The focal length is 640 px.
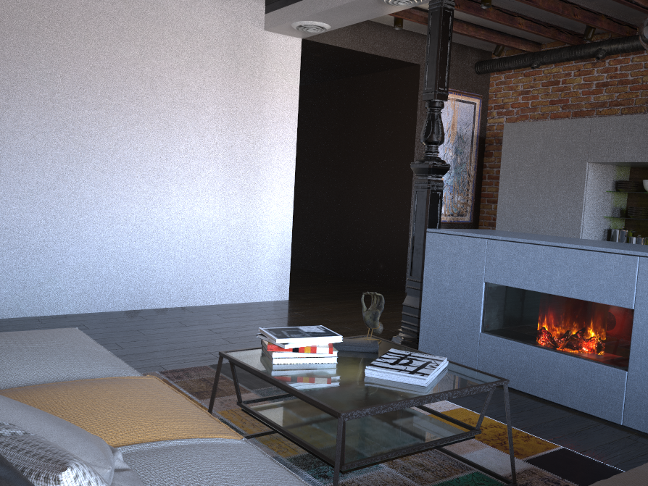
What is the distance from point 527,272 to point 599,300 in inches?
17.0

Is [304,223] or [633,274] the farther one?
[304,223]

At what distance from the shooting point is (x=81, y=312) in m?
4.94

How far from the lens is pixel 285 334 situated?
7.82 feet

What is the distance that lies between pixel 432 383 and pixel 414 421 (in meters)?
0.29

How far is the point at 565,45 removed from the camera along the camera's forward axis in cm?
666

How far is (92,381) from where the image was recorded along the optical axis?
205cm

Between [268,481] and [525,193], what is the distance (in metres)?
5.32

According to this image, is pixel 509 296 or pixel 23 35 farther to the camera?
pixel 23 35

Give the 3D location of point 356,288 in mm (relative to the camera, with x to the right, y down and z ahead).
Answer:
(353, 501, 7035)

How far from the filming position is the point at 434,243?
13.2 feet

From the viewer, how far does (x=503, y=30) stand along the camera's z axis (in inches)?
254

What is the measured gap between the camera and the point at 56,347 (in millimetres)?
2453

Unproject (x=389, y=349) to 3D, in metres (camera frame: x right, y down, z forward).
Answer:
(0.27, 0.44, 2.64)

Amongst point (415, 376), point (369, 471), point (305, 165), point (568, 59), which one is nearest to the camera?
point (415, 376)

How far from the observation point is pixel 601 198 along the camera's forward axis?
19.3 ft

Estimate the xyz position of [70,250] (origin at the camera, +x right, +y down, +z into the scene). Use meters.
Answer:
(-1.92, 0.06, 4.85)

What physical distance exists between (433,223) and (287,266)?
201 centimetres

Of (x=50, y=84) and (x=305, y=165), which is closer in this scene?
(x=50, y=84)

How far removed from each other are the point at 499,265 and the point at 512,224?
287 centimetres

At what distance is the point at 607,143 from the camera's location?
5.54 metres

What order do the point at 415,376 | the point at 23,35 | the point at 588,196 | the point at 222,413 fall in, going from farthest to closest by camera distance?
1. the point at 588,196
2. the point at 23,35
3. the point at 222,413
4. the point at 415,376

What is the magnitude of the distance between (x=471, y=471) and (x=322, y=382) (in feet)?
2.50
